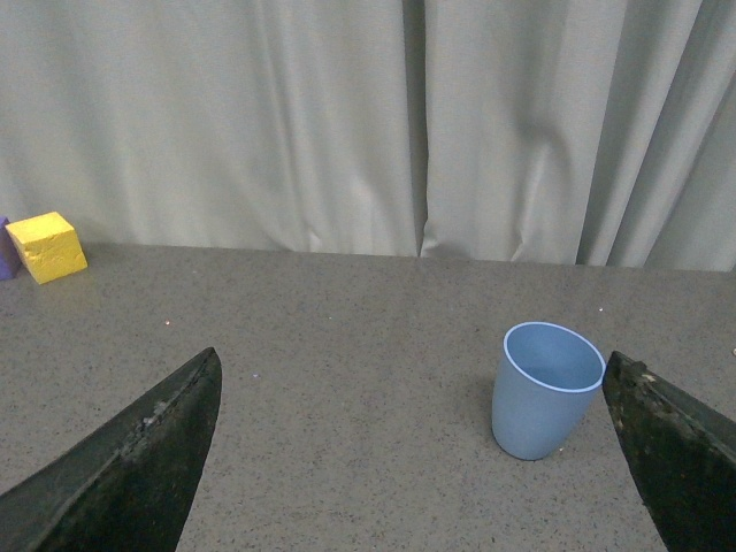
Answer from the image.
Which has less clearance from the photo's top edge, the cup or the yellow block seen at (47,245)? the yellow block
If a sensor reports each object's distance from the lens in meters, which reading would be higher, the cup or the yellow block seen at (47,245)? the yellow block
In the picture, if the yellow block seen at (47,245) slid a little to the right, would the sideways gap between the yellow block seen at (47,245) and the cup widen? no
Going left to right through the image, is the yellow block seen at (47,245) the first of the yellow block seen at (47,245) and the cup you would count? yes
